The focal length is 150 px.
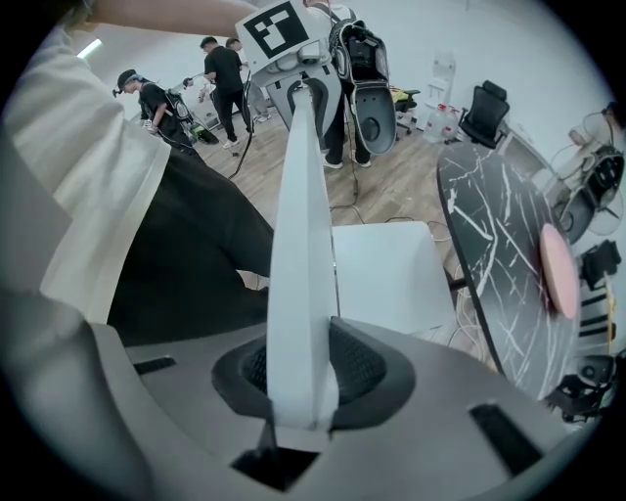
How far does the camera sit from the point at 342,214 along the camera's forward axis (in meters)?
1.076

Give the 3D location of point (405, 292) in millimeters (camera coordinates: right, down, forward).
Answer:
(268, 133, 391)

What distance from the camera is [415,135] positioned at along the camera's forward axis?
154.1 cm

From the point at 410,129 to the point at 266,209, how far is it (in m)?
2.211

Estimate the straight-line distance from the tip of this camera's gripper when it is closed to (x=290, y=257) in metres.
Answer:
0.057

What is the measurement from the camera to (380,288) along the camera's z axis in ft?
1.331

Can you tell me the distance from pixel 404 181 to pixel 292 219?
1.476 m

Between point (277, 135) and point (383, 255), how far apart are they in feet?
7.526

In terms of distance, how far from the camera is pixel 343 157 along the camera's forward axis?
1.384m

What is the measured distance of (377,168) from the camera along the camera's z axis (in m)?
1.261

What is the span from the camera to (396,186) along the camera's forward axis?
114.2 cm

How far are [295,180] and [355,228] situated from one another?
1.464ft

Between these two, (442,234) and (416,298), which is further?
(442,234)

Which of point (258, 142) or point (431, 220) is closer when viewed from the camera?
point (431, 220)

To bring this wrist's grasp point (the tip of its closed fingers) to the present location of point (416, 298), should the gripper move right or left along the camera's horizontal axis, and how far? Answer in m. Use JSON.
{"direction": "right", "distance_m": 0.307}

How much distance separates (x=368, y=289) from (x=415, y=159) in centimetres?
167.4

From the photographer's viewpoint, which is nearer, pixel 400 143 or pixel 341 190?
pixel 341 190

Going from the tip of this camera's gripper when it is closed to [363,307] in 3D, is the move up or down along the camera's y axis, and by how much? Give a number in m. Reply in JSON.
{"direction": "down", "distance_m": 0.115}

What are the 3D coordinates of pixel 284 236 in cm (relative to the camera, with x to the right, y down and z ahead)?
(-1.6, -0.6, 7.7)

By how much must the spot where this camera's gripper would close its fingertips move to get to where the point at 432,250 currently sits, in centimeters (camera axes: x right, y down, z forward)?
(41.9, -4.4, 33.3)

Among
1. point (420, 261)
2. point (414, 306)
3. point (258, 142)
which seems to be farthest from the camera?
point (258, 142)

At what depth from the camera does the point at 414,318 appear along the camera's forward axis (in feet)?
1.165

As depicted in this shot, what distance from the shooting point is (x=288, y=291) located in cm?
7.0

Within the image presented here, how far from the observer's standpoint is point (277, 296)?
68 mm

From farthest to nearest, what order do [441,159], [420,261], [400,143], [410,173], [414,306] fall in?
[400,143], [410,173], [420,261], [414,306], [441,159]

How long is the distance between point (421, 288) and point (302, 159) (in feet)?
1.573

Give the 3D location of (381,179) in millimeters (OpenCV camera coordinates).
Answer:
(596, -608, 1191)
